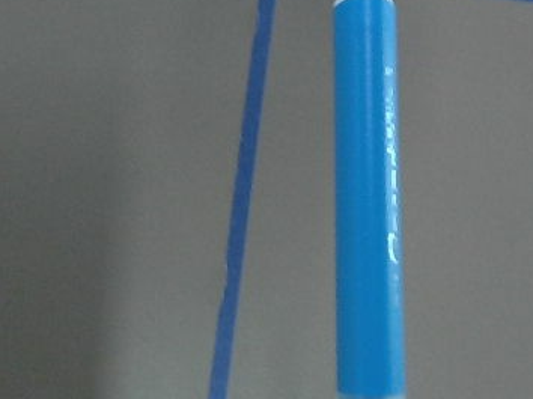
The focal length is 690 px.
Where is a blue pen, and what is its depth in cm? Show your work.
Location: (369, 232)
Endpoints: (336, 250), (401, 248)
Size in pixels = √((401 - 336)² + (250 - 248)²) = 65 px
Real size ≈ 1.5 cm
Depth = focal length · real size / size in pixels = 690 · 1.5 / 65 = 15.9 cm
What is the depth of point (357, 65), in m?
0.163
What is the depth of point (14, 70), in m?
0.389
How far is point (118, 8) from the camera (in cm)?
39.8
